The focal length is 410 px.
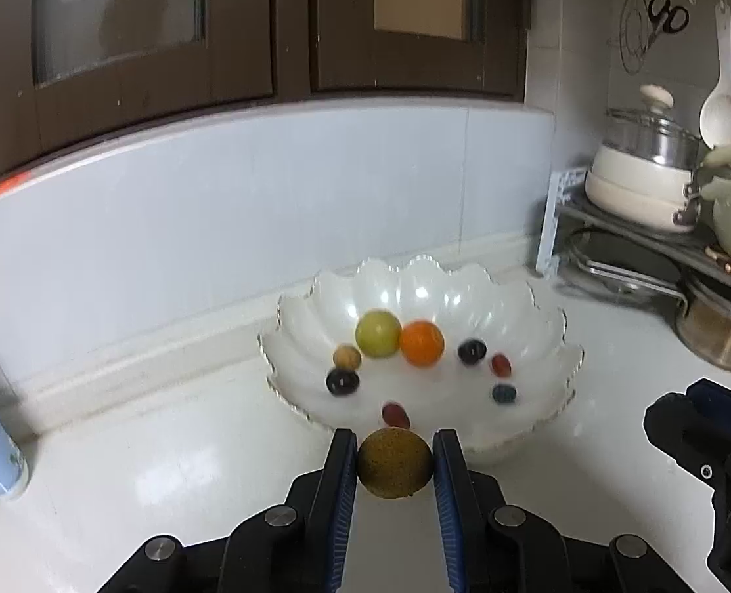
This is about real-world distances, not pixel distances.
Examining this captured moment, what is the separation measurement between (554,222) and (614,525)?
41.5 cm

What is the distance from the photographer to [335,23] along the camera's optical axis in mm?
393

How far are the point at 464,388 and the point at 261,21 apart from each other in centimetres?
44.4

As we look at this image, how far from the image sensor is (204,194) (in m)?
0.356

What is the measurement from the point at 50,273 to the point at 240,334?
0.218 m

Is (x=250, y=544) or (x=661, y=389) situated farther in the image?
(x=661, y=389)

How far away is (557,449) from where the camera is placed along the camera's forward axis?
1.004ft

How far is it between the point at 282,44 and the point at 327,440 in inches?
16.29

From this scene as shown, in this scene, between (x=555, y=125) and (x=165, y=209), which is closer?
(x=165, y=209)

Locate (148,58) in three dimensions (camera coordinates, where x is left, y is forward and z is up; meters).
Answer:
(0.225, 0.319, 0.249)

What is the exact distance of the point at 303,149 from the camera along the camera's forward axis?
1.266ft

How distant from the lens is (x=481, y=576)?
57mm

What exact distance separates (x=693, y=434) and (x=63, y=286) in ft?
1.511

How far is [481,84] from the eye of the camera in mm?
527

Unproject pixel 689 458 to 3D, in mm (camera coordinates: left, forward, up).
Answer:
(-106, 93, -51)

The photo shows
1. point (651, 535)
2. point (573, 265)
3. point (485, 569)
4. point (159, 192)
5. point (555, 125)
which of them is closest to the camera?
point (485, 569)

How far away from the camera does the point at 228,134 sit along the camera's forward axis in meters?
0.342

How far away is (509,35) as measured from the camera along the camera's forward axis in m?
0.505

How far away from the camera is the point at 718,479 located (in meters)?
0.076

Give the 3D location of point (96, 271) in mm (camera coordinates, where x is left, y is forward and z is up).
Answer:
(258, 327, 31)

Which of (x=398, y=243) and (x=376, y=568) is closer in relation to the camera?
(x=376, y=568)

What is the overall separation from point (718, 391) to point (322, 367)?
33.7 cm

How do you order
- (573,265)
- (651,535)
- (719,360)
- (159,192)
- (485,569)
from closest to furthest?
1. (485,569)
2. (651,535)
3. (159,192)
4. (719,360)
5. (573,265)
